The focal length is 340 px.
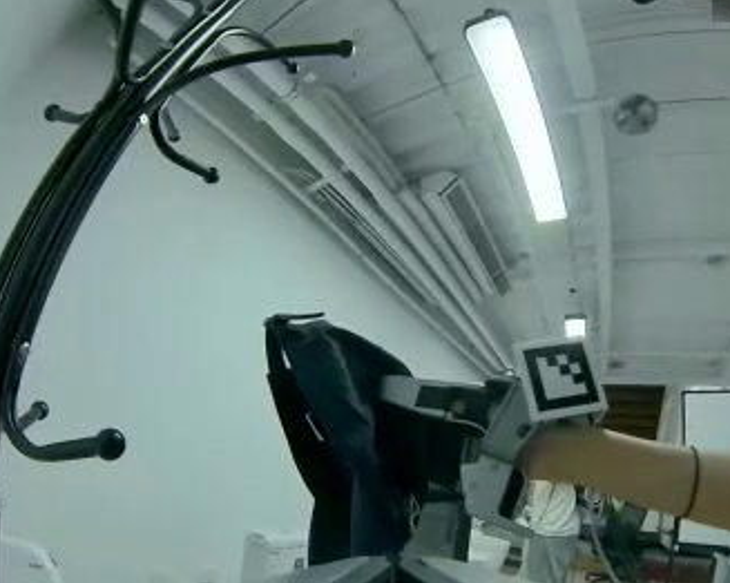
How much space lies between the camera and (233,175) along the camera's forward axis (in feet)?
5.939

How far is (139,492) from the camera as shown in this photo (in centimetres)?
106.1

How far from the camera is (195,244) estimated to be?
1.559m

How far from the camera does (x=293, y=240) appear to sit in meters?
2.059

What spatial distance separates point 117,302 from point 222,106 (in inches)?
46.78

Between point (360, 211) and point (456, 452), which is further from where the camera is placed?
point (360, 211)

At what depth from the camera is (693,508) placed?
149 millimetres

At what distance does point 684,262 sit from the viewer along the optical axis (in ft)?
6.792

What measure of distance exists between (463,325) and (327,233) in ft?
5.389

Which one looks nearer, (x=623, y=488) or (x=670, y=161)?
(x=623, y=488)

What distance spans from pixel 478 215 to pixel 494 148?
560 mm

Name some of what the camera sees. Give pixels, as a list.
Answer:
- hanging garment (329,441)
- stand (1,385)

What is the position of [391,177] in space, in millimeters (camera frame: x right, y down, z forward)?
(161, -722, 2168)

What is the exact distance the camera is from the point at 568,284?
279.8 cm

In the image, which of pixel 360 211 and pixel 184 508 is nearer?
pixel 184 508

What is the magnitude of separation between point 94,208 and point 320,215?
50.65 inches

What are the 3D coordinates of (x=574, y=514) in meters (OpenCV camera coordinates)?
(1.110, 1.108, 1.298)

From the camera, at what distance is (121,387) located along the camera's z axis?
114.3cm
